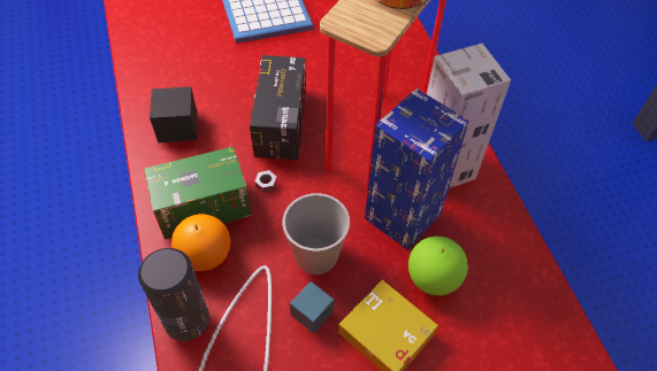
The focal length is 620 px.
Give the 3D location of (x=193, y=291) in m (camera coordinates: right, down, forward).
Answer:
(-0.140, 0.110, 0.655)

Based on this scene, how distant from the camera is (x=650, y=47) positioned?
7.149 ft

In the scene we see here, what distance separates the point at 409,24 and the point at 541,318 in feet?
1.280

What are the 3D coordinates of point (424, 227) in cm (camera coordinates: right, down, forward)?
(12.4, 5.5, 79.7)

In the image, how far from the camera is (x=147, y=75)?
96.9 cm

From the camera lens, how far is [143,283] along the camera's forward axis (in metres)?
0.625

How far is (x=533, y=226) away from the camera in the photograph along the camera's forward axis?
2.692ft

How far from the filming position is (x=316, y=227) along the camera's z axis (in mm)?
791

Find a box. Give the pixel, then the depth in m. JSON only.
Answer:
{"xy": [279, 107], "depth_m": 0.843}

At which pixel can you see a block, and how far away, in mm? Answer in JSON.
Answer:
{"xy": [312, 307], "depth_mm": 714}

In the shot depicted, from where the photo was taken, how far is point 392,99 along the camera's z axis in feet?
3.112

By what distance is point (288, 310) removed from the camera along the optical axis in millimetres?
750

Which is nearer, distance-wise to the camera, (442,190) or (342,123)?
(442,190)

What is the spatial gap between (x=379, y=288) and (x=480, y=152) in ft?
0.753

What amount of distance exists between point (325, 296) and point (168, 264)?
0.610 ft

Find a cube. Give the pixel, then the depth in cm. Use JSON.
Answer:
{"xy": [174, 114], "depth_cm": 85.4}

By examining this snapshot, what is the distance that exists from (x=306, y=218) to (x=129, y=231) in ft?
3.553

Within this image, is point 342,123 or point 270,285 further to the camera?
point 342,123

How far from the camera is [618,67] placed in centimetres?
211.9
